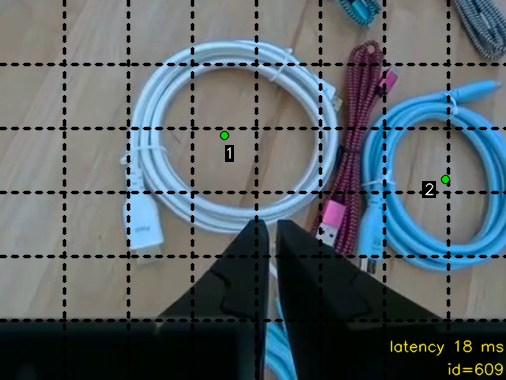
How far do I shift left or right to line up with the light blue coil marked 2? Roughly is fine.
Right by 154 mm
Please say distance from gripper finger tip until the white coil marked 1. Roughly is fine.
159 mm
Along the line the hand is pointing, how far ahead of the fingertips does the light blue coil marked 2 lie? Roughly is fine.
188 mm
